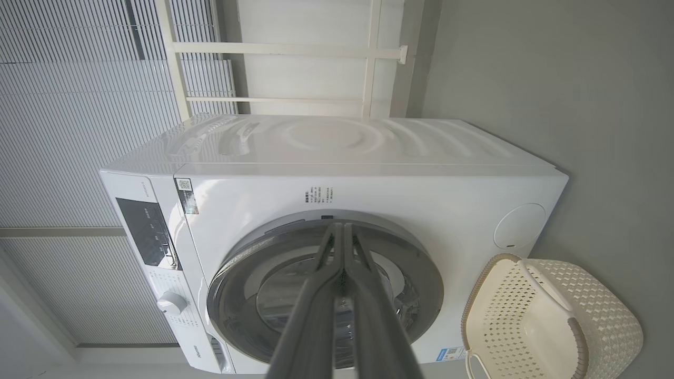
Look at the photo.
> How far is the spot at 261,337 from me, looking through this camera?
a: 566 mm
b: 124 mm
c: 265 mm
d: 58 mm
a: 566 mm
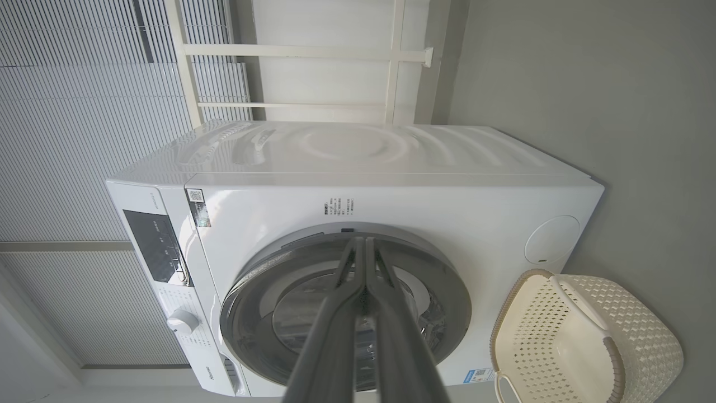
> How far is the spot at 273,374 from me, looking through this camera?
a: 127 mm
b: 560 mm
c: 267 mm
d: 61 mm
b: 560 mm
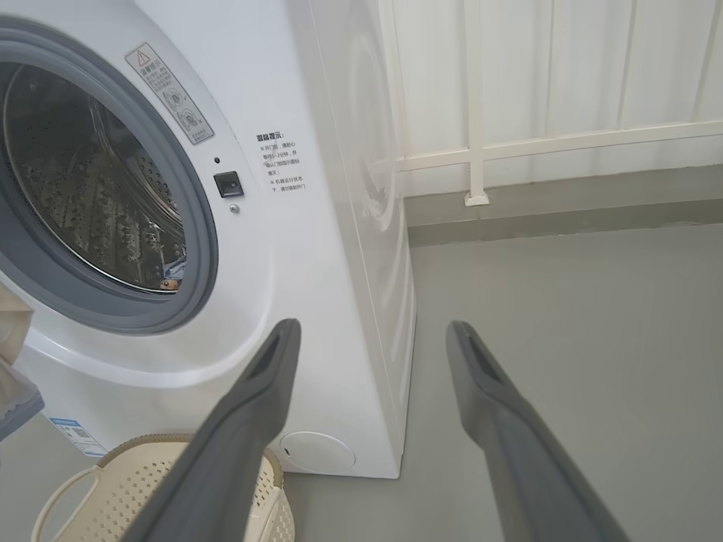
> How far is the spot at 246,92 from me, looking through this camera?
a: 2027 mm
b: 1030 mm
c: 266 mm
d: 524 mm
c: 266 mm
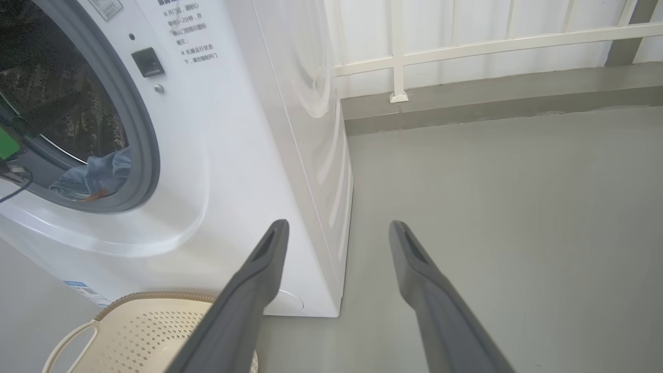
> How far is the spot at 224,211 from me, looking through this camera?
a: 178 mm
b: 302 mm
b: 302 mm
